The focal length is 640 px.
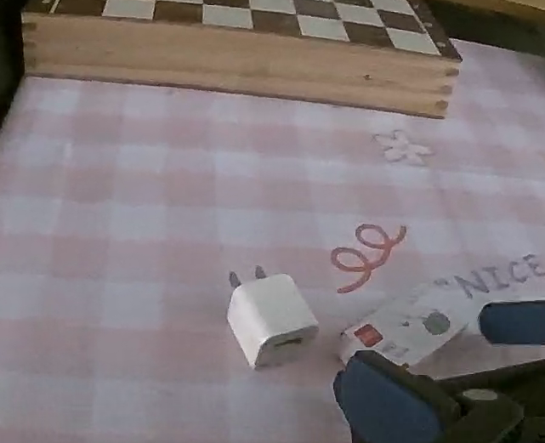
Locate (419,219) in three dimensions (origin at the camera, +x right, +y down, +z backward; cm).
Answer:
(8.3, -0.1, -35.1)

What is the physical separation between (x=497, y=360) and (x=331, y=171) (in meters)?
0.146

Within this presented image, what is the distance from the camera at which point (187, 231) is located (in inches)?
12.28

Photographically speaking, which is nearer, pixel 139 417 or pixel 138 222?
pixel 139 417

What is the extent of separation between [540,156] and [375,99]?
0.130 meters

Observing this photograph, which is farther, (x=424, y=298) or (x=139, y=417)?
(x=424, y=298)

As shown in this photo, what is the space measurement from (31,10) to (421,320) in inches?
11.55

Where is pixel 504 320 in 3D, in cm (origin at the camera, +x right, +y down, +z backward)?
(10.1, 4.2, -25.9)

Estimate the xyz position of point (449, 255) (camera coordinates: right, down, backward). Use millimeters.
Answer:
(96, 18, -335)

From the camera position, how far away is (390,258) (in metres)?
0.324

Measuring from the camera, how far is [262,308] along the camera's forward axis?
25.4 cm

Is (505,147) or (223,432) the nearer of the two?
(223,432)

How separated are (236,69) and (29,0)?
0.144 meters

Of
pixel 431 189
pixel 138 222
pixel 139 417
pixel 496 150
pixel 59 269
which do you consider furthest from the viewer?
pixel 496 150

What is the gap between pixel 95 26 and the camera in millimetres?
372

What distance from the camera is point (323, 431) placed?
24.4 cm

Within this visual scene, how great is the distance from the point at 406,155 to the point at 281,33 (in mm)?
109

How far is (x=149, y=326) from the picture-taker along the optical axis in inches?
10.48

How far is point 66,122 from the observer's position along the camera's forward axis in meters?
0.361

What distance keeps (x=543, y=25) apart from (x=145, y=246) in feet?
1.560

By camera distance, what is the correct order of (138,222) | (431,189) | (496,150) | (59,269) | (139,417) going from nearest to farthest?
1. (139,417)
2. (59,269)
3. (138,222)
4. (431,189)
5. (496,150)

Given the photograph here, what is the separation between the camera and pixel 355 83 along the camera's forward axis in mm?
412

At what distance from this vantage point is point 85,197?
1.040ft
